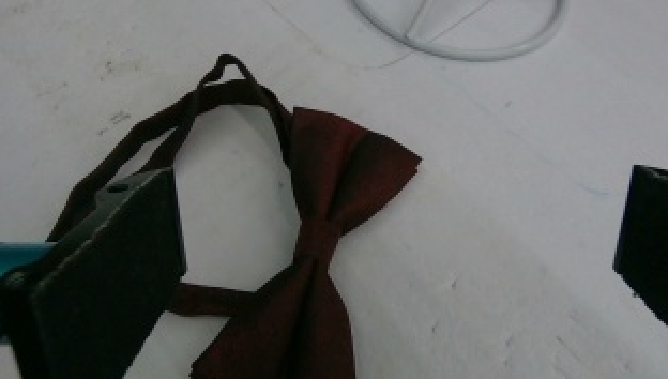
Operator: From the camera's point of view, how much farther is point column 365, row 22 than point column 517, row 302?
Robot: Close to 69 mm.
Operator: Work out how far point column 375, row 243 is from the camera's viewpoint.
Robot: It's 194 mm away.
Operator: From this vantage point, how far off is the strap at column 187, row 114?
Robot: Maybe 210 mm.
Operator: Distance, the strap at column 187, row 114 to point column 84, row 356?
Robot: approx 158 mm
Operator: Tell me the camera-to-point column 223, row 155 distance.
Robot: 210 mm or so.
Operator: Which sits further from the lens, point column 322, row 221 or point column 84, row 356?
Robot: Point column 322, row 221 sits farther back.
